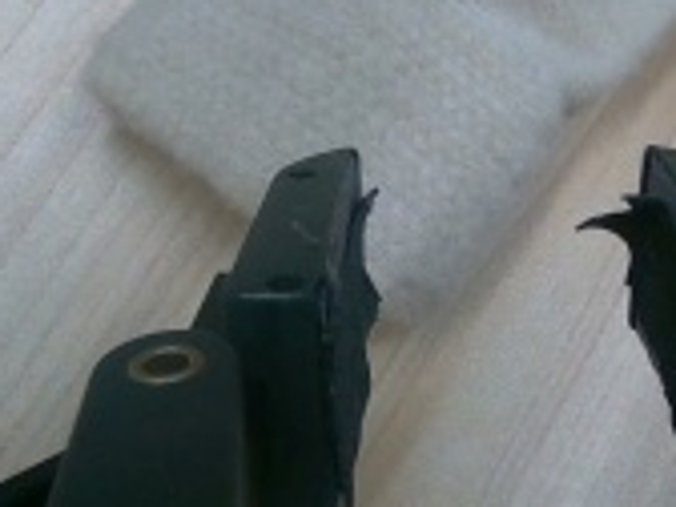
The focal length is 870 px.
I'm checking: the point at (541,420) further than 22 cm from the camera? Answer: no
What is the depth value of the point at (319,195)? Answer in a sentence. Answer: In this image, the depth of the point at (319,195) is roughly 10 cm.
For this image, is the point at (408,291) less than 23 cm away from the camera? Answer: yes
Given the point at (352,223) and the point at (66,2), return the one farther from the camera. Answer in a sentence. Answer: Of the point at (352,223) and the point at (66,2), the one sitting further away is the point at (66,2).
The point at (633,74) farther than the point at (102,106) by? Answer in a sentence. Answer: Compared with the point at (102,106), the point at (633,74) is farther from the lens by 2 cm.
